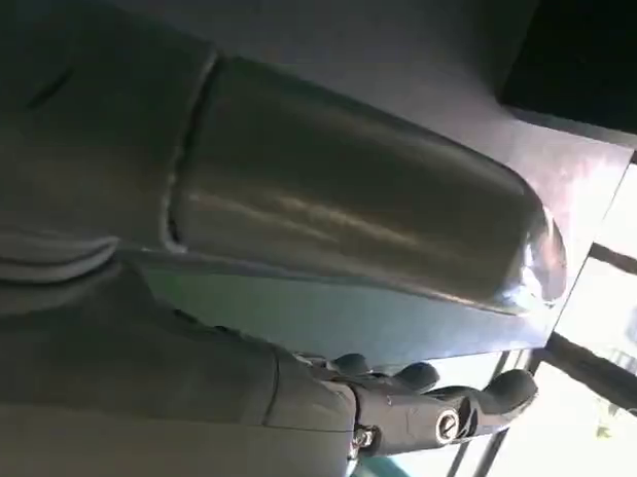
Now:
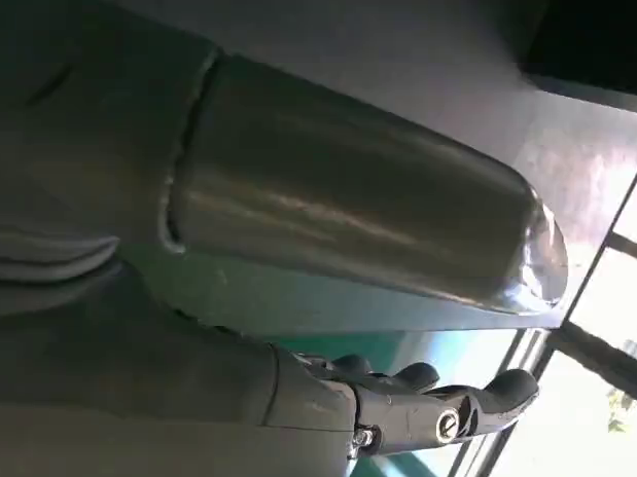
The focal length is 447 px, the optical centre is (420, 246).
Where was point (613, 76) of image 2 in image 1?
[590, 110]
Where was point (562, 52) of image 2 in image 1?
[538, 85]
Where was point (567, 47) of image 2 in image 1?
[543, 80]
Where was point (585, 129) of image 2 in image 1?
[563, 152]
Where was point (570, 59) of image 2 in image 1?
[547, 91]
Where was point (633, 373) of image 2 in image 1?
[618, 381]
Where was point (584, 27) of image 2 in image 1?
[559, 59]
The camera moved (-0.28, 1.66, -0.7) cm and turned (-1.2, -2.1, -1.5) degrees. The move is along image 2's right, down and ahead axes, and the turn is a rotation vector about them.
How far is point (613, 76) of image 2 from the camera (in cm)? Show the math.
Same point in image 1: (590, 110)
Lens distortion: small
Without the rotation = (590, 110) rotated by (1.2, 2.1, 1.5) degrees = (614, 102)
Shift in y = 102 - 76 = 26 px
Pixels from centre = 102 - 246 = -144 px
Depth = (focal length × move down - pixels from centre × move ahead) / shift = (447 × 1.66 - (-144) × (-0.7)) / 26 = (742.02 - 100.8) / 26 = 641.22 / 26 = 24.7 cm
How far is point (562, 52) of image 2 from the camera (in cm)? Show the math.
Same point in image 1: (538, 85)
Lens distortion: small
Without the rotation = (538, 85) rotated by (1.2, 2.1, 1.5) degrees = (561, 76)
Shift in y = 76 - 52 = 24 px
Pixels from centre = 76 - 246 = -170 px
Depth = (focal length × move down - pixels from centre × move ahead) / shift = (447 × 1.66 - (-170) × (-0.7)) / 24 = (742.02 - 119) / 24 = 623.02 / 24 = 26.0 cm
